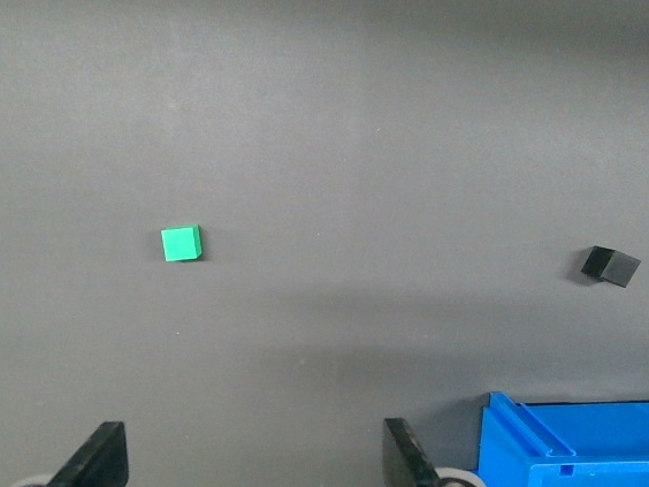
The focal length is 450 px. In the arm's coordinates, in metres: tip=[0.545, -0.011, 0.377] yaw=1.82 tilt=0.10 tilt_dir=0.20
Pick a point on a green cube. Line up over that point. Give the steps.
Green cube: at (182, 241)
Going straight down, the gripper lands at: (277, 272)
Gap right in the picture ≈ -0.105 m
Gap up in the picture ≈ 0.043 m
Picture right, in the arm's axes = (cos(yaw), sin(yaw)) = (cos(1.82), sin(1.82)) = (-0.247, 0.969)
Picture up, in the arm's axes = (-sin(yaw), cos(yaw)) = (-0.969, -0.247)
Move = gap right * picture right + gap up * picture up = -0.105 * (-0.247, 0.969) + 0.043 * (-0.969, -0.247) = (-0.016, -0.112) m
New position = tip + move = (0.545, -0.011) + (-0.016, -0.112) = (0.529, -0.123) m
Distance to move = sqrt((-0.016)^2 + (-0.112)^2) = 0.113 m
Lined up already (within 0.02 m)? 0.113 >= 0.02, so no
